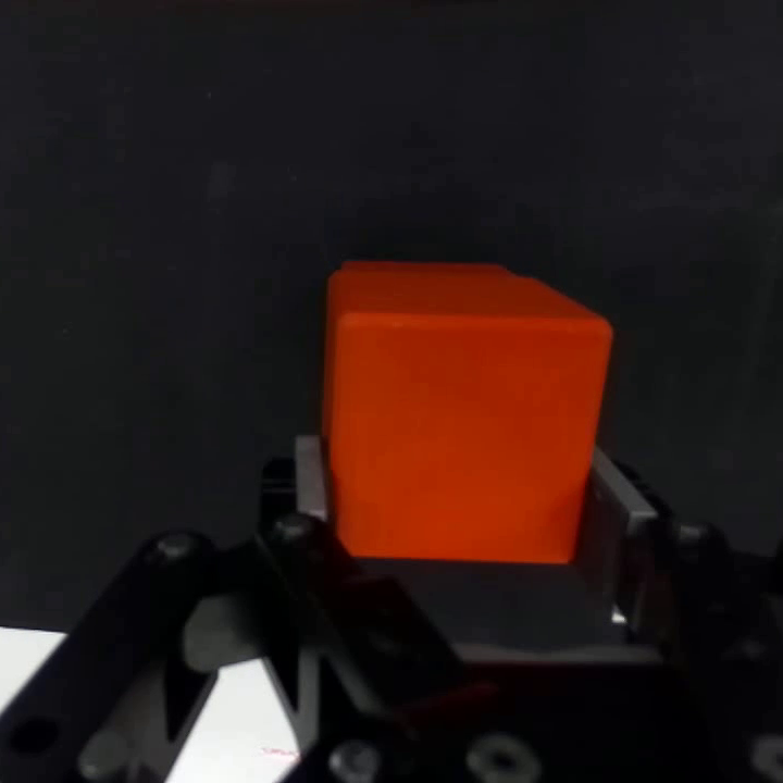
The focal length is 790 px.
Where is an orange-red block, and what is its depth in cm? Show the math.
Position in the image: (468, 351)
Endpoints: (324, 407), (597, 417)
Apparent size = √((597 - 324)² + (417 - 407)²) = 273 px
Real size ≈ 5.3 cm
Distance = focal length × real size / apparent size = 790 × 5.3 / 273 = 15.3 cm
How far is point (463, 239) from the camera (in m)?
0.252
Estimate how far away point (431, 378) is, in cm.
15.2
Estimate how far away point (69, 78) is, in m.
0.244
